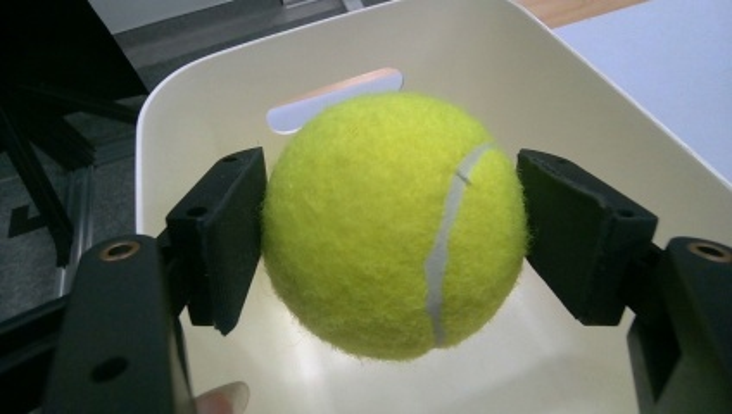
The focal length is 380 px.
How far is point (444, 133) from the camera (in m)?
0.088
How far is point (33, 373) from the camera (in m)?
0.064
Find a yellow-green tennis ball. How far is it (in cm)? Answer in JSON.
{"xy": [392, 230], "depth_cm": 8.2}
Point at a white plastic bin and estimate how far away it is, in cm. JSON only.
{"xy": [560, 78], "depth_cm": 16.5}
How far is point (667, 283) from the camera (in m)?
0.067
